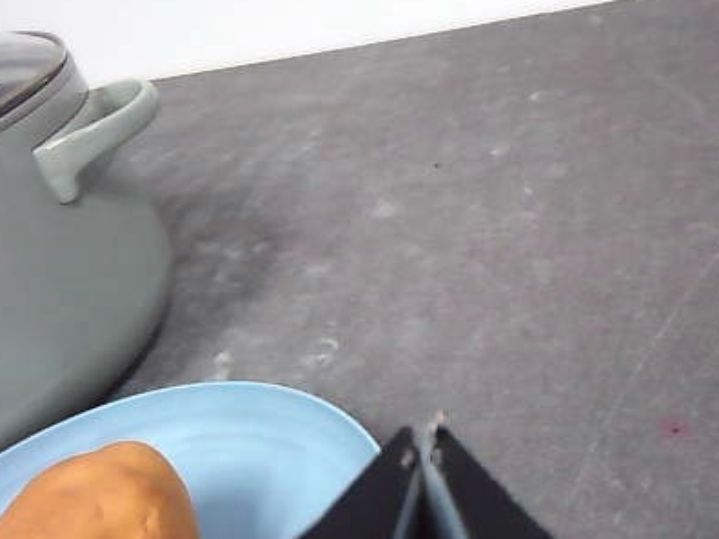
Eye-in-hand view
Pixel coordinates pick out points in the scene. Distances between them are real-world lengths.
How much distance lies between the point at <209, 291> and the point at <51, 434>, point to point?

I'd say 13.8 cm.

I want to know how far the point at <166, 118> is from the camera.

Around 73.7 cm.

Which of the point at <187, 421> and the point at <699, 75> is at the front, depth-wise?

It looks like the point at <187, 421> is nearer.

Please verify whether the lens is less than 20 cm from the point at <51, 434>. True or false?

false

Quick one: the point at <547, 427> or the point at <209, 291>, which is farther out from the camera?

That would be the point at <209, 291>.

